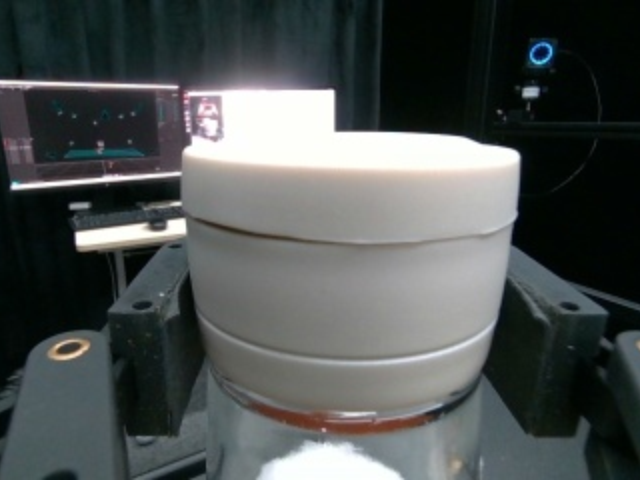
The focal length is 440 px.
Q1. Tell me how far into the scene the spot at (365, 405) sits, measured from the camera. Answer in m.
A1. 0.06 metres

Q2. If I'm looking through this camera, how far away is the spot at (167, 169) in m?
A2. 1.60 metres

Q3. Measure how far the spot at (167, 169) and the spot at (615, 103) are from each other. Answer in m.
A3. 1.40 metres

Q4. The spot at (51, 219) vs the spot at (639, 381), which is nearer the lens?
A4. the spot at (639, 381)

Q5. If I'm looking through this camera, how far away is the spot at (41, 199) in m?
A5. 1.53 metres

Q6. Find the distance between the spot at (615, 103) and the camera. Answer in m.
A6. 1.15 metres

